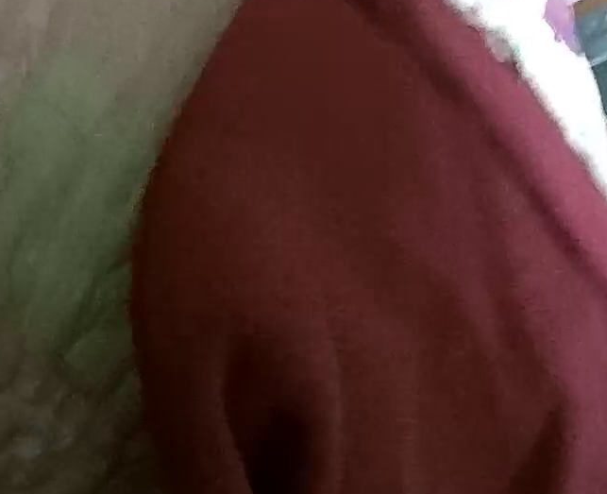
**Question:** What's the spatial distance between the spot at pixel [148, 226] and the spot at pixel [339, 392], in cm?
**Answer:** ~6.2 cm

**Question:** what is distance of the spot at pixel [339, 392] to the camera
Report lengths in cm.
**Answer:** ~14.2 cm

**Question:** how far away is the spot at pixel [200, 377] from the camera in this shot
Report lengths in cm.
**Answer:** ~11.5 cm

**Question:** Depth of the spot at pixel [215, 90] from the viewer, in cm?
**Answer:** ~16.3 cm

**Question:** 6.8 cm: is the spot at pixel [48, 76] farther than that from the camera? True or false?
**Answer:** true

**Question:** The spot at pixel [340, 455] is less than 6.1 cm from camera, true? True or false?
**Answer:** false

